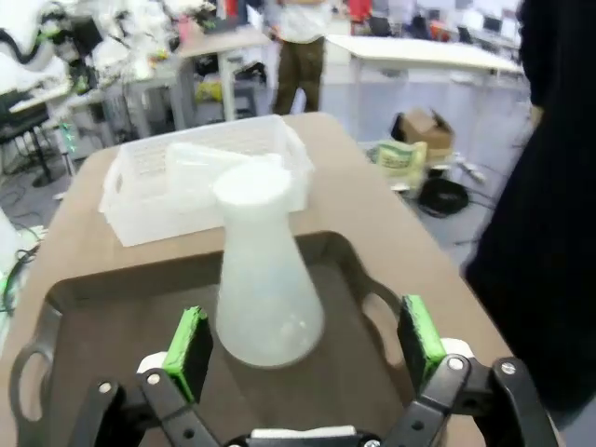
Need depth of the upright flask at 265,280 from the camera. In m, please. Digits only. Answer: 0.245
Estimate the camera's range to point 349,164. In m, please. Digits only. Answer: 0.580
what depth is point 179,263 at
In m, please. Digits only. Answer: 0.370
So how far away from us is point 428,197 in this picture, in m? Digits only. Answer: 1.919
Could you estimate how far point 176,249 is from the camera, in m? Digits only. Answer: 0.428
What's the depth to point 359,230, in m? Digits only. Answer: 0.445
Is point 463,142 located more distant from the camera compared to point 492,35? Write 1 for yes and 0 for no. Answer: 0
